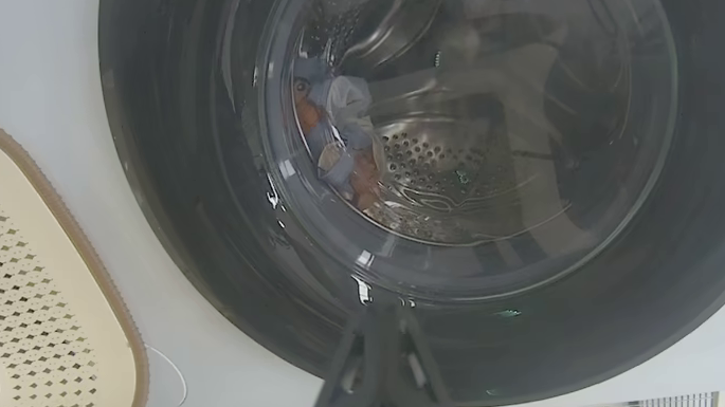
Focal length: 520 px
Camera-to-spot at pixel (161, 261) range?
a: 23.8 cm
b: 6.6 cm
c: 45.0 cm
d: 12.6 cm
c

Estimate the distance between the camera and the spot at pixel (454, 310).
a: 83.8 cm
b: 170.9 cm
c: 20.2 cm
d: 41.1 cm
d

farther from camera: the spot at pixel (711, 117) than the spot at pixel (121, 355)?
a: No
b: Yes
a

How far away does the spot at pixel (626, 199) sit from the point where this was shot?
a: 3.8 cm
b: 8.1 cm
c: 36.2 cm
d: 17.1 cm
c

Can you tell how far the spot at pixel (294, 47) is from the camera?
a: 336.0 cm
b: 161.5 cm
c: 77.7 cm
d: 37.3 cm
d

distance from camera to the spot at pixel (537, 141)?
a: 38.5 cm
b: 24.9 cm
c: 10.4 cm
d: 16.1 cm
a

